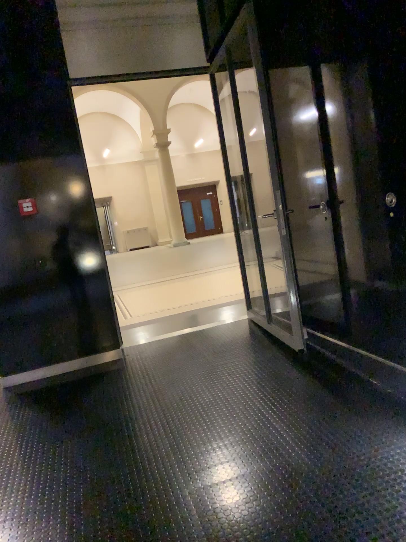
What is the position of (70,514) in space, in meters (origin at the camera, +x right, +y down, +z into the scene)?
(-0.61, 1.16, 2.09)

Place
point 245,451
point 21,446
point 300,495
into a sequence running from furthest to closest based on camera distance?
point 21,446 > point 245,451 > point 300,495

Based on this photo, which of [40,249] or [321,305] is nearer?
[321,305]

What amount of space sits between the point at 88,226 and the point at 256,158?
1656 mm

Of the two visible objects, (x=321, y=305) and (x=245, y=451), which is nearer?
(x=245, y=451)

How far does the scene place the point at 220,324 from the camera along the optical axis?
468cm

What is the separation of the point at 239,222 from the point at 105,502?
291 centimetres

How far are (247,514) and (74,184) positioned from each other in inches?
114

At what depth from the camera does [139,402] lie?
3088 mm

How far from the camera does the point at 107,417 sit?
3.00m

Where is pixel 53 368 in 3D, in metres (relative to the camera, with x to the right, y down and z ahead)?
(-1.27, 0.88, 3.82)

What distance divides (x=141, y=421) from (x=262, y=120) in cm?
219

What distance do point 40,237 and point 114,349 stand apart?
3.81 ft

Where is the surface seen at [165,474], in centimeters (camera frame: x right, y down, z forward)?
(-19, 106, 228)

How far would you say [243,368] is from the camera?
3410 mm

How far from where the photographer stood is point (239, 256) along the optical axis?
4.66 metres

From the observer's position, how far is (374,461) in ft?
6.98

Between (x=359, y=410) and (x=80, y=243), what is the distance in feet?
8.42

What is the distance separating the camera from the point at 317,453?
225 cm

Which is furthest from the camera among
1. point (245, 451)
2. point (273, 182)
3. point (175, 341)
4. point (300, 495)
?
point (175, 341)

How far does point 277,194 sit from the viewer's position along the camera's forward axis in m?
3.26

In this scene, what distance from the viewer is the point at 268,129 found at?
125 inches
